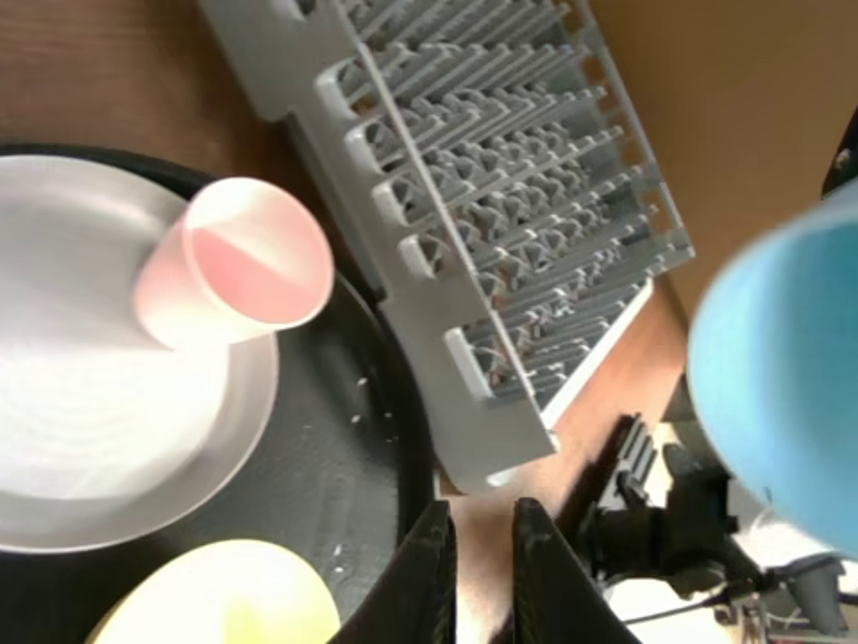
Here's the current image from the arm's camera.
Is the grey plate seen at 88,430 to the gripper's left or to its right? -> left
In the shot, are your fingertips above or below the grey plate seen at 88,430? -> below
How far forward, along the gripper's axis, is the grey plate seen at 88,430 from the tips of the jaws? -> 15.5 cm
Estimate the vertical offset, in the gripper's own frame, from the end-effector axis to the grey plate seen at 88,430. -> down 9.6 cm
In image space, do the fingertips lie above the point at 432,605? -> yes
